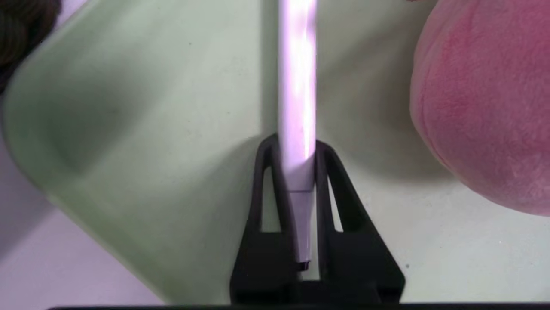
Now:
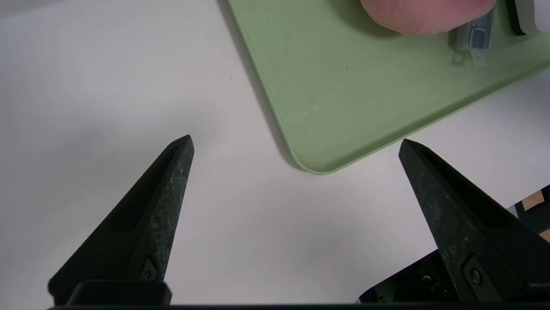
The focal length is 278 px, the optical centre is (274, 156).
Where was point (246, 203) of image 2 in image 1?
out of view
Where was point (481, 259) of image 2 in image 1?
on the gripper
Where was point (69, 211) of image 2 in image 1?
out of view
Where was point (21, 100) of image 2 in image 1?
out of view
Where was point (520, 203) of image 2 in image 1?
out of view
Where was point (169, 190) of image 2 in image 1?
on the gripper
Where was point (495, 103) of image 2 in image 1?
out of view
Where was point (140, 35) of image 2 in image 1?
out of view
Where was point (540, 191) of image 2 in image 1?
out of view
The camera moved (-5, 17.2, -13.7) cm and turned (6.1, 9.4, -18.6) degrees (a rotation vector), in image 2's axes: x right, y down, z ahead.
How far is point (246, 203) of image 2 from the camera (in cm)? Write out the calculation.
In image 1: out of view, so can't triangulate
Estimated depth ≈ 26.4 cm
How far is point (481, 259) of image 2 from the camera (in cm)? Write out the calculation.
In image 1: it moves with the camera, so can't triangulate
Estimated depth ≈ 7.3 cm
